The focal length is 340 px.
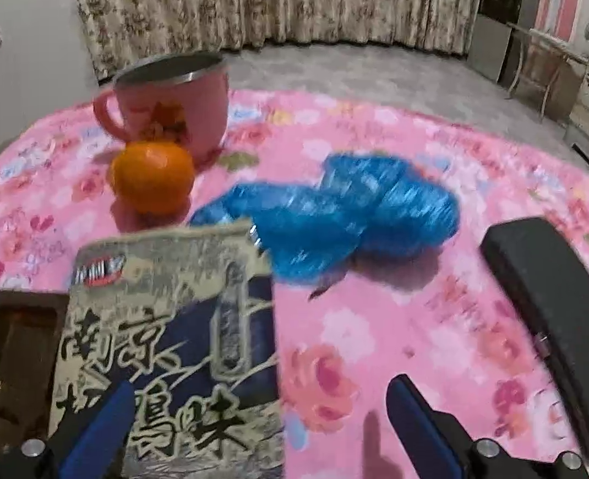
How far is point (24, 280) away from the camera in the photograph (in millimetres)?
157

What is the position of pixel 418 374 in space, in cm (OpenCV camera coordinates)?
(5.6, 5.7, 13.4)

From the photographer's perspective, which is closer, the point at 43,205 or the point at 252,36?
the point at 43,205

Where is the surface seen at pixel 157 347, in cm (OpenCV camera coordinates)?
(-5.0, 3.9, 11.3)

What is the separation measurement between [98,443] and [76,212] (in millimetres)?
179

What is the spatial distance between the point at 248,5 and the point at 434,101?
48.44 inches

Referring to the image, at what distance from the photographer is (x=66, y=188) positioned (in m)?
0.217

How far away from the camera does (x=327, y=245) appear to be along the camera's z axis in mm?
162

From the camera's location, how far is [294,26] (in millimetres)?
1965

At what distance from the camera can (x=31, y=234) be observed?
0.604 feet

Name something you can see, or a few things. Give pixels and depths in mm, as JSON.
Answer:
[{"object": "blue bag", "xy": [341, 212], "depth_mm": 161}, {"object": "snack packet", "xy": [175, 350], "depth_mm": 111}]

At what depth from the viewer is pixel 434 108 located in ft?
4.918

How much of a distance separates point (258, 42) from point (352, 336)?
89.06 inches

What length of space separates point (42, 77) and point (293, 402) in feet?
5.356

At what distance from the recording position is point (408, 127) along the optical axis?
28.1 cm

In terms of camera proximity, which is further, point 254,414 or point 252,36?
point 252,36

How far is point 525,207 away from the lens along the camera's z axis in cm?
22.3

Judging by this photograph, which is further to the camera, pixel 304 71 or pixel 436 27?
pixel 436 27
